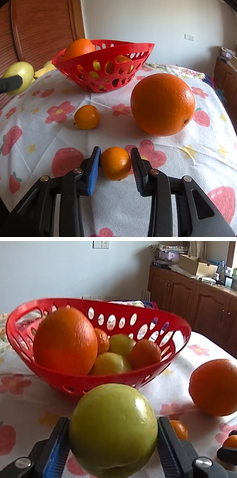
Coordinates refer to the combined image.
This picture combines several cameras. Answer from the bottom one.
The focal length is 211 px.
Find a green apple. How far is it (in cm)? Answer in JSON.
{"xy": [113, 431], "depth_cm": 9.3}
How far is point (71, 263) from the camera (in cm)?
183.9
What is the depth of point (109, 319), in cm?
37.9
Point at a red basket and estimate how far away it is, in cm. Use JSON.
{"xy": [48, 378], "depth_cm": 20.6}
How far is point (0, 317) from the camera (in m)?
1.170
